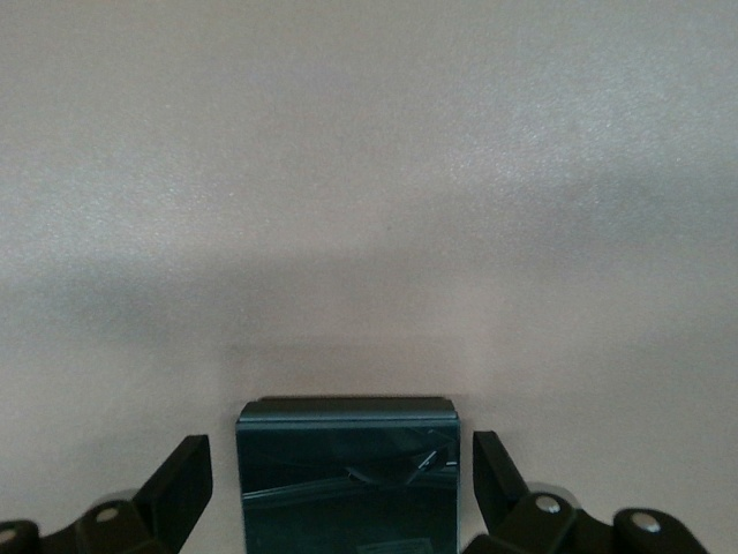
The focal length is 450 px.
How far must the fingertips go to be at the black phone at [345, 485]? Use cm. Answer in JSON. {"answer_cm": 2.3}
